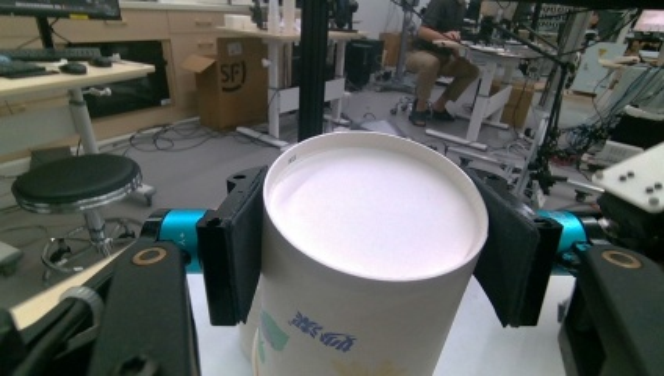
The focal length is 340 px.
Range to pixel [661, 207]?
~0.24 metres.

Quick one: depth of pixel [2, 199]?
~1.59 metres.

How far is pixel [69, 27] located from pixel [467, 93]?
~3.26 metres.

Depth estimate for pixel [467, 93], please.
~3.46 metres.

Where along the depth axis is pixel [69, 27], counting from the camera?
~1.92 metres.

